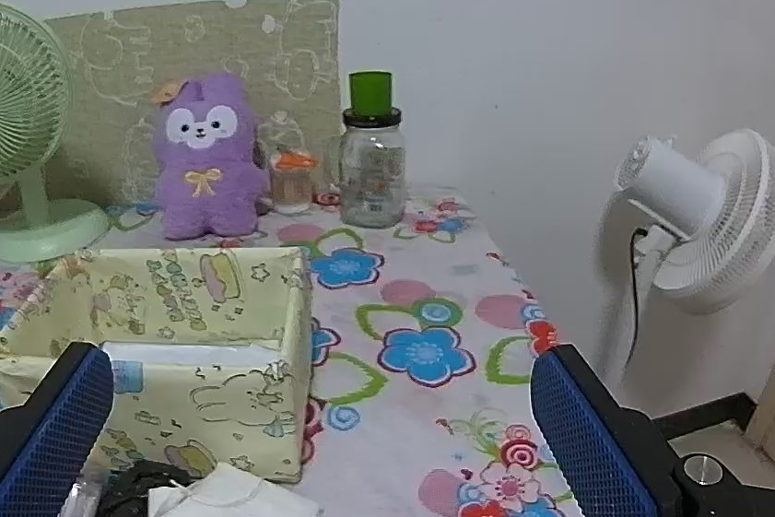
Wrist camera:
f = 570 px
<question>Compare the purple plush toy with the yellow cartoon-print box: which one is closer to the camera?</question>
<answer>the yellow cartoon-print box</answer>
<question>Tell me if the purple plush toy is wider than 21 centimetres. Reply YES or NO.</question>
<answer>NO</answer>
